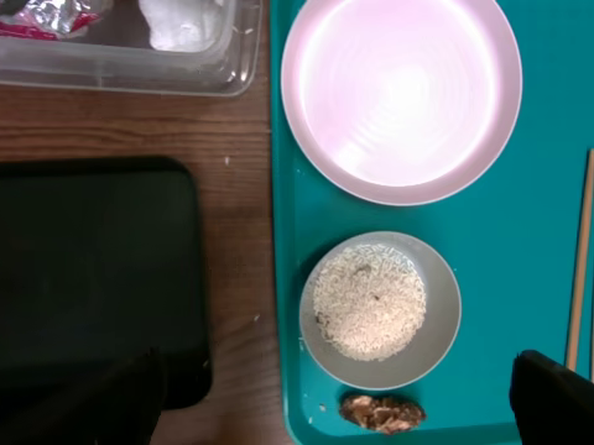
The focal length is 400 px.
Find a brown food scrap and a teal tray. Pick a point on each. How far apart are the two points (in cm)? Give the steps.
Brown food scrap: at (390, 415), depth ≈ 33.1 cm
Teal tray: at (500, 229), depth ≈ 34.5 cm
Difference in the image plane ≈ 18.2 cm
Depth difference = 34.5 - 33.1 = 1.4 cm
Straight-line distance = √(difference in the image plane² + depth difference²) = √(18.2² + 1.4²) = 18.3 cm
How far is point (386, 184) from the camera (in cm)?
32.5
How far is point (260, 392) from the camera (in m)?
0.342
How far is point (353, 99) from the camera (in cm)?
31.6
